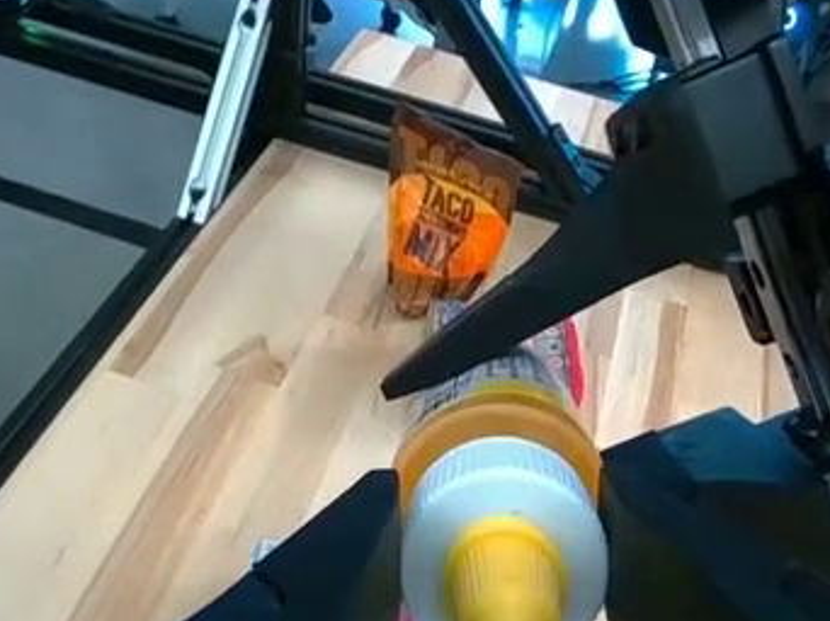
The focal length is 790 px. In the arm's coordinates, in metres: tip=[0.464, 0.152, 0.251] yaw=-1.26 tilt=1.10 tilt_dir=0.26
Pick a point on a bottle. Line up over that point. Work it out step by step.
Bottle: at (501, 454)
Going straight down, the gripper lands at: (516, 513)
Gap right in the image ≈ -0.004 m
Gap up in the image ≈ 0.002 m
Image right, in the arm's axes = (cos(yaw), sin(yaw)) = (cos(-1.26), sin(-1.26)) = (0.306, -0.952)
Image up, in the arm's axes = (-sin(yaw), cos(yaw)) = (0.952, 0.306)
Move = gap right × image right + gap up × image up = -0.004 × (0.306, -0.952) + 0.002 × (0.952, 0.306) = (0.001, 0.004) m
Goal = tip + move = (0.464, 0.152) + (0.001, 0.004) = (0.465, 0.156) m
Distance to move = √(0.001² + 0.004²) = 0.004 m
Lined up before moving (within 0.02 m)? 0.004 < 0.02, so yes
